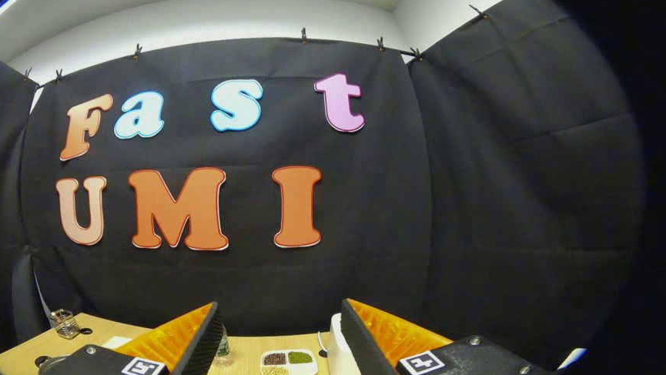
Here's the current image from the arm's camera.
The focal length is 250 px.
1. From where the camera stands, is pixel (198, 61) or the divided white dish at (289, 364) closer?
The divided white dish at (289, 364)
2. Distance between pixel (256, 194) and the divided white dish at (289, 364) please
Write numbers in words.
Twenty-four inches
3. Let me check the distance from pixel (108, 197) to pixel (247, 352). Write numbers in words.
Thirty-one inches
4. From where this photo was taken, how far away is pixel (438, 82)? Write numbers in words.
Thirty-eight inches
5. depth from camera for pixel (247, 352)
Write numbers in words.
Twenty-two inches
